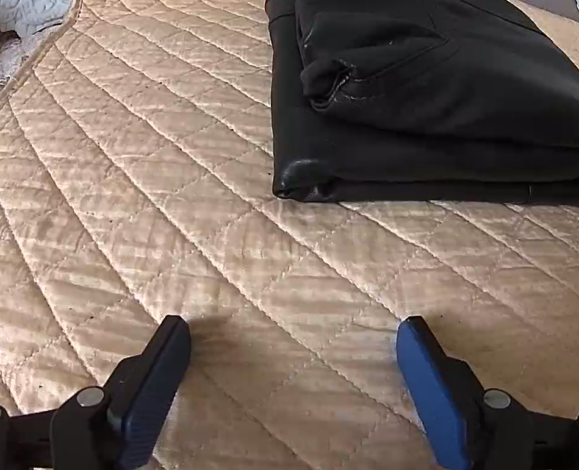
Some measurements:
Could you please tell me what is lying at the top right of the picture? It is a black item that looks like a leather-like garment.
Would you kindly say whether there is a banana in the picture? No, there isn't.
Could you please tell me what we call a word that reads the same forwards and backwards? A palindrome.
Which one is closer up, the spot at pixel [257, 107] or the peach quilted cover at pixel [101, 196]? The peach quilted cover at pixel [101, 196]
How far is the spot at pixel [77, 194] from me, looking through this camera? 6 inches
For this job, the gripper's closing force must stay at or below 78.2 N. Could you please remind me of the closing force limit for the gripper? The closing force limit is 78.2 N.
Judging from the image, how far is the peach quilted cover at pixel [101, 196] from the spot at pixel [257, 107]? 4 inches
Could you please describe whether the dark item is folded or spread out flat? The dark item is folded.
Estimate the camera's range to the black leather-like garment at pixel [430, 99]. 5 inches
